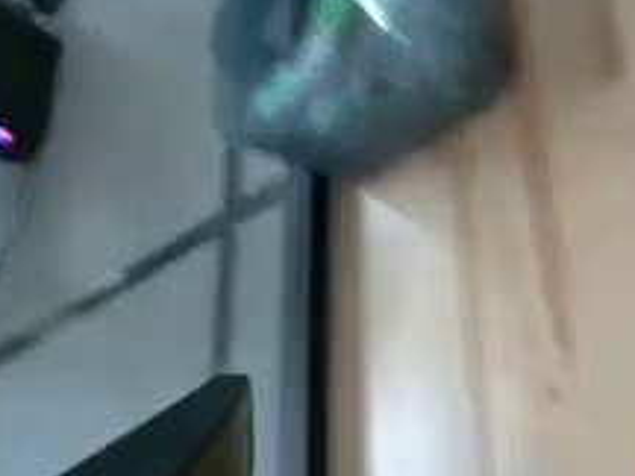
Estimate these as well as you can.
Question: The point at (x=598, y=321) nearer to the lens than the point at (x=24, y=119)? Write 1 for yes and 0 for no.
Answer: 1

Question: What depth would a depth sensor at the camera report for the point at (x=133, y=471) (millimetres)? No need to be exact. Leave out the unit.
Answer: 80

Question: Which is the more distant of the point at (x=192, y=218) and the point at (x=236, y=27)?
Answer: point at (x=192, y=218)

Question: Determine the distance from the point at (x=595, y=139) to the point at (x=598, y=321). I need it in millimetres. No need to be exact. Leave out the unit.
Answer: 81

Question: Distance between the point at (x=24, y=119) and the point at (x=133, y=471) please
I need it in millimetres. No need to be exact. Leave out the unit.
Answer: 3527

